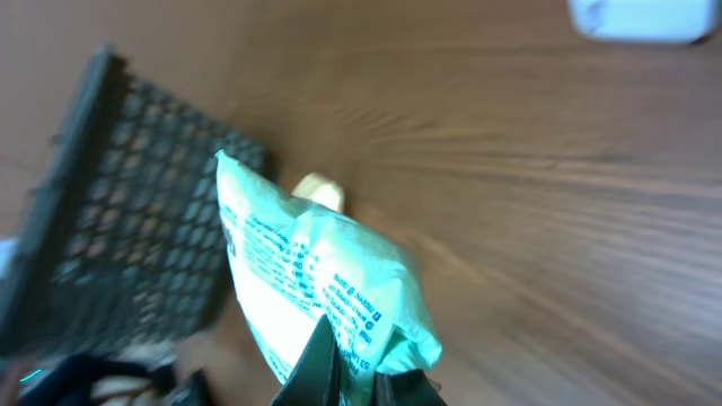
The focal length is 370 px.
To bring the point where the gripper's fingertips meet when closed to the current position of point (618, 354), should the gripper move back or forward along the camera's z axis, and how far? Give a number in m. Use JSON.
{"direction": "forward", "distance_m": 0.145}

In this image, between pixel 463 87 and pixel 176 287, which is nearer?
pixel 463 87

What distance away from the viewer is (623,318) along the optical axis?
244mm

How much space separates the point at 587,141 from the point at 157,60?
2.860 feet

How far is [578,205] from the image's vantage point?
0.284 meters

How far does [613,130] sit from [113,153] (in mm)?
510

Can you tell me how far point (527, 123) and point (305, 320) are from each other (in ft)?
1.007

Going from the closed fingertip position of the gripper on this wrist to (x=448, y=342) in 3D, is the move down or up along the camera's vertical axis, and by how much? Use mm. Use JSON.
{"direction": "down", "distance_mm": 90}

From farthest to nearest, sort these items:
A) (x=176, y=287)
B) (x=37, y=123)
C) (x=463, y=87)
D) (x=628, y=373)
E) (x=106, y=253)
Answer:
(x=37, y=123), (x=176, y=287), (x=106, y=253), (x=463, y=87), (x=628, y=373)

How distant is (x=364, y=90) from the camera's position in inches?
20.34

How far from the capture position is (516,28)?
37.2 centimetres

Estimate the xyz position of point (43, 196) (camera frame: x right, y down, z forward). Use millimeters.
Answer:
(-348, -5, 401)

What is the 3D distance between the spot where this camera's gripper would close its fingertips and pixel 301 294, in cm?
1.8

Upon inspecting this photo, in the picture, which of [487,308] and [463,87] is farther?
[463,87]

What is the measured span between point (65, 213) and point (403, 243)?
38.4 cm

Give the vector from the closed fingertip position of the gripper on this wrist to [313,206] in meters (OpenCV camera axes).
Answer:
(-0.013, -0.033, 0.016)

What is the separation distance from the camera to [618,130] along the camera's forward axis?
0.917 ft

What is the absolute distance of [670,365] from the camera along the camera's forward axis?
22.2 centimetres

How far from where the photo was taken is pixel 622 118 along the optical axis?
0.921 feet

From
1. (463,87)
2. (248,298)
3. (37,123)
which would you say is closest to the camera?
(248,298)

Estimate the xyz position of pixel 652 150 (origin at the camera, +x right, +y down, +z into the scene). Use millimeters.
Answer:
(212, -37, 261)

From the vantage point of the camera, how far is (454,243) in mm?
349

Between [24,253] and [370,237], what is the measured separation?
0.486m

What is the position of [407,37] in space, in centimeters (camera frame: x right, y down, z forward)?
(6.7, -21.8, 48.6)

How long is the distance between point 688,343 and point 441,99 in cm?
29.8

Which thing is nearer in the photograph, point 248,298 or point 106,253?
point 248,298

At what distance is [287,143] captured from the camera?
0.621 m
